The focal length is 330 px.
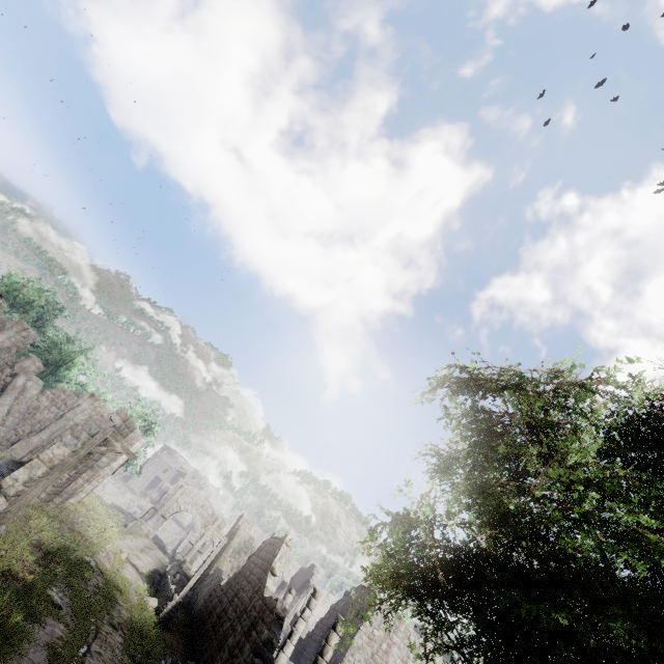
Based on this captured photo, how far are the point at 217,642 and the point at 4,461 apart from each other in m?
16.8

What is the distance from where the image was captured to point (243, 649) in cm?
1361

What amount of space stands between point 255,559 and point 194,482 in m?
64.9

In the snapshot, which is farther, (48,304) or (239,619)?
(48,304)

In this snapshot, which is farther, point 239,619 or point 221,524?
point 221,524

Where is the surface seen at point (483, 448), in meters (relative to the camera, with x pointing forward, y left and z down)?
(7.28, -3.33, 2.56)

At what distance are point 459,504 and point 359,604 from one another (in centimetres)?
2651

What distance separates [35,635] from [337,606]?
82.5ft

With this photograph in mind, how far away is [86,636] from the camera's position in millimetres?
11109

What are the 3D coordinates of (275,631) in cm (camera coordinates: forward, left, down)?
(1330, 226, 1199)

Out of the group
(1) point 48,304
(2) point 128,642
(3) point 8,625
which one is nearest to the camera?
(3) point 8,625

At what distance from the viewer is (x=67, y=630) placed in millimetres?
10336

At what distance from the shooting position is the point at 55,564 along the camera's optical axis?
13.8 meters

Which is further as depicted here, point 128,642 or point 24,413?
point 24,413

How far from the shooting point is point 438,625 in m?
5.50

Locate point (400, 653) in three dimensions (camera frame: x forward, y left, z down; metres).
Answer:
(23.98, -4.98, 23.20)

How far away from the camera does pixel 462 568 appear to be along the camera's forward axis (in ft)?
17.5

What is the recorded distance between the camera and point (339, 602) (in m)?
27.8

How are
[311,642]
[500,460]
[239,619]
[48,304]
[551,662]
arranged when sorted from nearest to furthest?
[551,662]
[500,460]
[239,619]
[311,642]
[48,304]

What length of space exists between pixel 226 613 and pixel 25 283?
3767 centimetres

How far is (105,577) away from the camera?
648 inches

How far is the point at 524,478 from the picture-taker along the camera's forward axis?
23.2 ft

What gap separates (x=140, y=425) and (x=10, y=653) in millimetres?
27806
